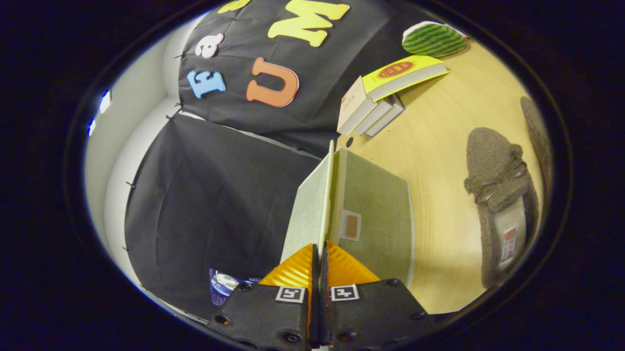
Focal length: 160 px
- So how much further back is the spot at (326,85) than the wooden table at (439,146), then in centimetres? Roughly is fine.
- roughly 41 cm
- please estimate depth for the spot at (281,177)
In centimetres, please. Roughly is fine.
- roughly 102 cm
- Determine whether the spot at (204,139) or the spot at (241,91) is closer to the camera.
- the spot at (241,91)
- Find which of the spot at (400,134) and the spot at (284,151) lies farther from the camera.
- the spot at (284,151)
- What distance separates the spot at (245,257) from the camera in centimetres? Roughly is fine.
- roughly 87 cm
